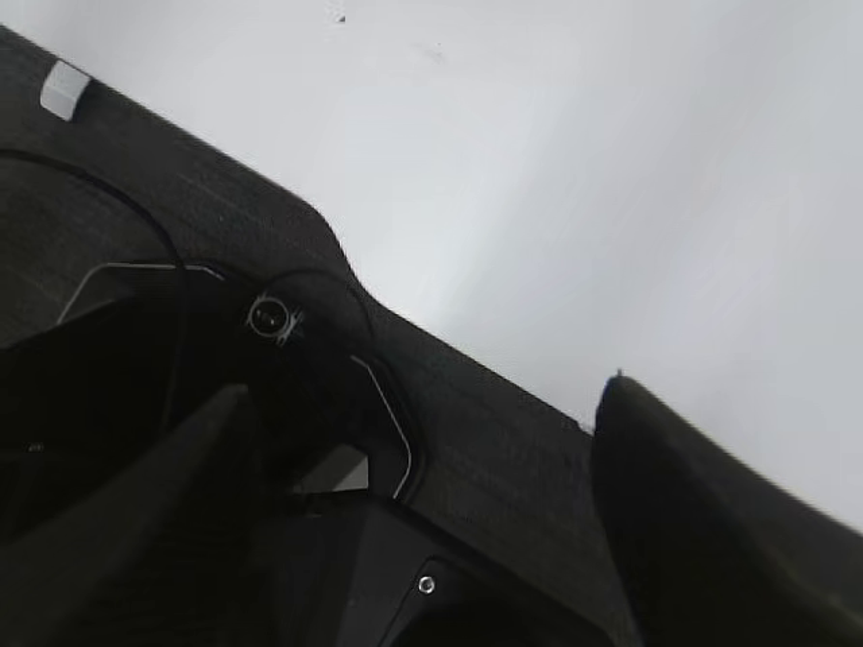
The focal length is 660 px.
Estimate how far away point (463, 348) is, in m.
0.299
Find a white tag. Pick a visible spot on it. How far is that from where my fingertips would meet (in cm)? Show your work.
Where the fingertips would meet: pixel (428, 437), depth ≈ 12.1 cm
White tag: pixel (61, 88), depth ≈ 105.6 cm
Forward = object depth - fingertip depth = 105.6 - 12.1 = 93.5 cm
Right of the fingertips ≈ -59.0 cm
Down from the fingertips ≈ -35.8 cm
Distance = √(forward² + right² + down²) = √(93.5² + (-59.0)² + (-35.8)²) = 116.2 cm
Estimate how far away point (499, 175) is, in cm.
30.4
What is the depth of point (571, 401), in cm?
29.7
